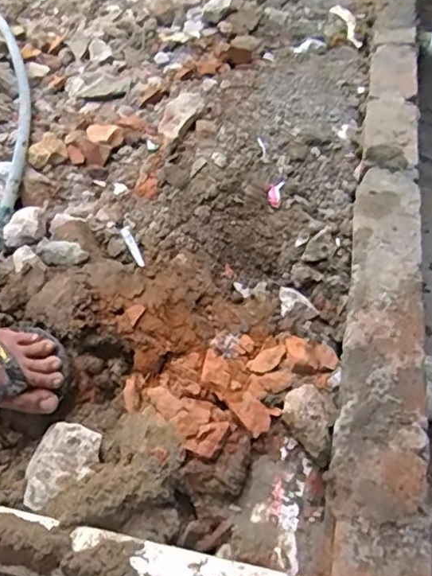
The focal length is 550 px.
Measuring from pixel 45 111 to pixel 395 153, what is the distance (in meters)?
0.694

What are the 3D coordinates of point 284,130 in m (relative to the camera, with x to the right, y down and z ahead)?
(0.130, -0.301, 1.023)

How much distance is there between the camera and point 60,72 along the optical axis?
1.192 meters

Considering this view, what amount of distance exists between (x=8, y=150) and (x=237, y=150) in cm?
43.0

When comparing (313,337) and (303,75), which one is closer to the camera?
(313,337)

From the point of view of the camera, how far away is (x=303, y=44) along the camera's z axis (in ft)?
3.947

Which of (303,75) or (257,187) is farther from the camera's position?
(303,75)

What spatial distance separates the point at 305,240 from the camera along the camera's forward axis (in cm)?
91.8

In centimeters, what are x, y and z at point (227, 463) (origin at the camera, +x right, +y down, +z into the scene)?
(1.4, 20.8, 68.7)

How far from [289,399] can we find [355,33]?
956 mm

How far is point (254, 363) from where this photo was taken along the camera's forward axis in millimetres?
788

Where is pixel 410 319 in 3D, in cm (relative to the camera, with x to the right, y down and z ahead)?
(25.1, 3.8, 72.0)

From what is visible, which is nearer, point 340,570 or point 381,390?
point 340,570

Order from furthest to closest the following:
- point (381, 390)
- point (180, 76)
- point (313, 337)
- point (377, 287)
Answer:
point (180, 76)
point (313, 337)
point (377, 287)
point (381, 390)

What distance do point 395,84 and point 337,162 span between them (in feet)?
0.713

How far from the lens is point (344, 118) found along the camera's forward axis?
1057 millimetres

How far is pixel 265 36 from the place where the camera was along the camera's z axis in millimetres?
1253

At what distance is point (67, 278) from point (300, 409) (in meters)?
0.375

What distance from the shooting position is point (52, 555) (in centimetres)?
58.4

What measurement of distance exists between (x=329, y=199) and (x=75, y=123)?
1.701 ft

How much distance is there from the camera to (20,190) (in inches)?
37.04

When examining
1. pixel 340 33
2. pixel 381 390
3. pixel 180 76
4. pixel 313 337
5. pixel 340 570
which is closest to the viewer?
pixel 340 570

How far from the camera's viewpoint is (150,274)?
2.808 ft
